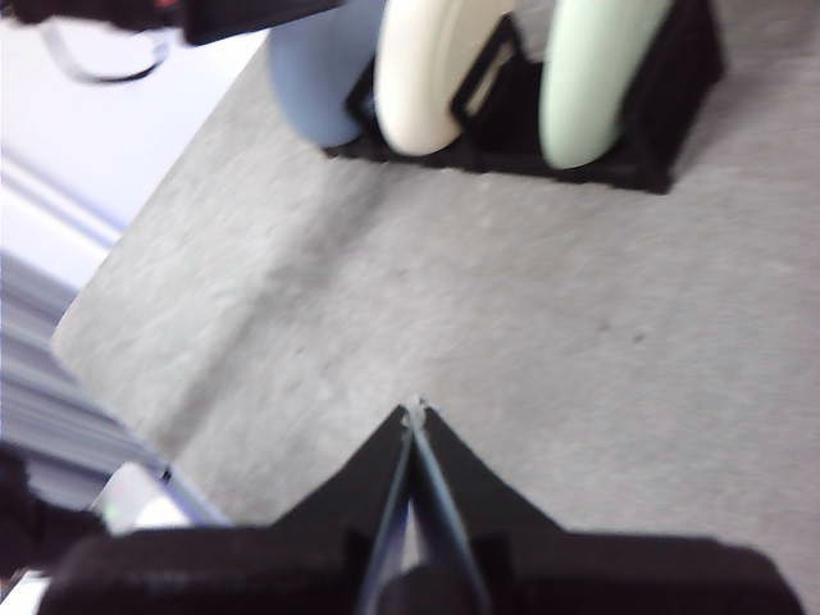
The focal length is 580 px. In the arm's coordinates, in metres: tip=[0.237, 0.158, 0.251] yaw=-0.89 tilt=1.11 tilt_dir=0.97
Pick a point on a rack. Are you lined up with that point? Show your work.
Rack: pixel (513, 142)
Where the gripper would land if lowered vertically: (642, 608)
Gap right in the picture ≈ -0.021 m
Gap up in the picture ≈ 0.360 m
Picture right, in the arm's axes = (cos(yaw), sin(yaw)) = (cos(-0.89), sin(-0.89)) = (0.629, -0.777)
Picture up, in the arm's axes = (-sin(yaw), cos(yaw)) = (0.777, 0.629)
Move = gap right * picture right + gap up * picture up = -0.021 * (0.629, -0.777) + 0.360 * (0.777, 0.629) = (0.267, 0.243) m
Target = tip + move = (0.237, 0.158) + (0.267, 0.243) = (0.504, 0.401) m
Length of the move = sqrt(0.267^2 + 0.243^2) = 0.361 m
Lined up (within 0.02 m)? 0.361 >= 0.02, so no
